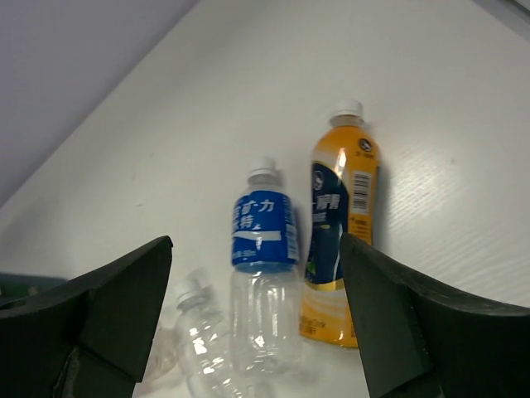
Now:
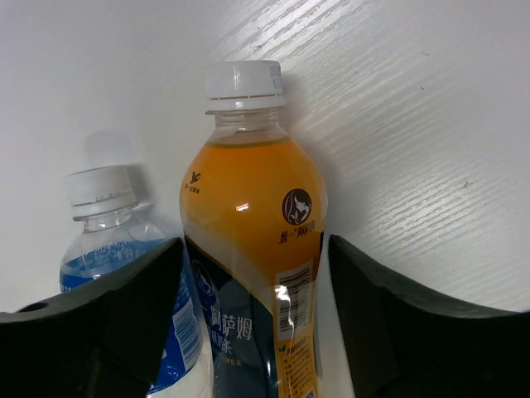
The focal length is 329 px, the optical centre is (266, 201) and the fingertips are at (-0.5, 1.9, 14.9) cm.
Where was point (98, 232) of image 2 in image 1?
[259, 183]
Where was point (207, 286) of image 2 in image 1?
[319, 183]
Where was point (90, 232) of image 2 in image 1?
[255, 183]
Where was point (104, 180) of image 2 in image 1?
[266, 162]
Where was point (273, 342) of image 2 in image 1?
[348, 212]
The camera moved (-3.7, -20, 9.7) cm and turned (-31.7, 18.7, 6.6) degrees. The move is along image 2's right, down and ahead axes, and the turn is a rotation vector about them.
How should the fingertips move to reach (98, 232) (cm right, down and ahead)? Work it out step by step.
Match in image 1: (259, 183)
Lens distortion: small
Corrected for the turn = (259, 183) rotated by (31.7, -18.7, -6.6) degrees = (113, -30)
Disparity in y = -30 - 232 = -262 px
Pixels from centre = -30 - 201 = -231 px
Depth = (focal length · move down - pixels from centre · move ahead) / disparity = (329 · (-20) - (-231) · 9.7) / (-262) = (-6580 - (-2240.7)) / (-262) = -4339.3 / (-262) = 16.6 cm
Right of the camera = (x - centre x) · depth / focal length = (98 - 266) · 16.6 / 329 = -8.5 cm
Down from the camera = (y - centre y) · depth / focal length = (232 - 201) · 16.6 / 329 = 1.6 cm
From the fingertips = (right, down, depth) - fingertips = (-8.5, 1.6, 16.6) - (-0.5, 1.9, 14.9) = (-8.0, -0.3, 1.7) cm
If I closed now, would that point be between the fingertips? no
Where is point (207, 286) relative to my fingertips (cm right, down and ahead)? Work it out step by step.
Match in image 1: (319, 183)
Lens distortion: small
Corrected for the turn = (319, 183) rotated by (31.7, -18.7, -6.6) degrees = (192, -31)
Disparity in y = -31 - 286 = -317 px
Pixels from centre = -31 - 201 = -232 px
Depth = (focal length · move down - pixels from centre · move ahead) / disparity = (329 · (-20) - (-232) · 9.7) / (-317) = (-6580 - (-2250.4)) / (-317) = -4329.6 / (-317) = 13.7 cm
Right of the camera = (x - centre x) · depth / focal length = (207 - 266) · 13.7 / 329 = -2.5 cm
Down from the camera = (y - centre y) · depth / focal length = (286 - 201) · 13.7 / 329 = 3.5 cm
From the fingertips = (right, down, depth) - fingertips = (-2.5, 3.5, 13.7) - (-0.5, 1.9, 14.9) = (-2.0, 1.6, -1.2) cm
If I closed now, would that point be between the fingertips? yes
